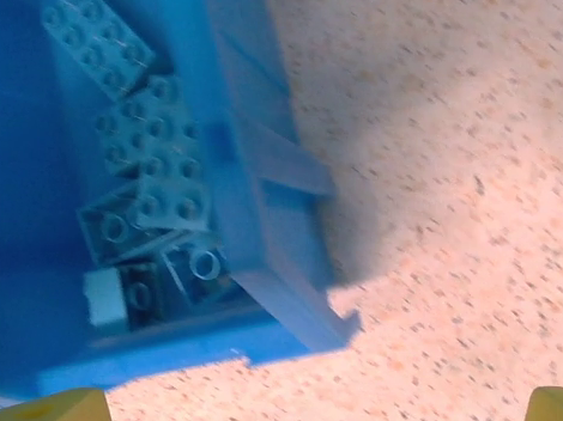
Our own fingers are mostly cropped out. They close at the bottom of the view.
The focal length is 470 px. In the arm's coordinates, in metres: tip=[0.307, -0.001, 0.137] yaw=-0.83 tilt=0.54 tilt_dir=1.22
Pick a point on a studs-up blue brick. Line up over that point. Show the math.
Studs-up blue brick: at (83, 23)
Where the gripper would land: (390, 315)
Offset right in the picture: about -0.152 m
Offset up in the picture: about 0.150 m
Picture right, in the arm's axes = (cos(yaw), sin(yaw)) = (cos(-0.83), sin(-0.83)) = (0.675, -0.738)
Picture up, in the arm's axes = (-sin(yaw), cos(yaw)) = (0.738, 0.675)
Move = offset right * picture right + offset up * picture up = -0.152 * (0.675, -0.738) + 0.150 * (0.738, 0.675) = (0.008, 0.213) m
Goal = tip + move = (0.307, -0.001) + (0.008, 0.213) = (0.315, 0.212) m
Length of the move = sqrt(0.008^2 + 0.213^2) = 0.213 m
Lined up already (within 0.02 m)? 0.213 >= 0.02, so no
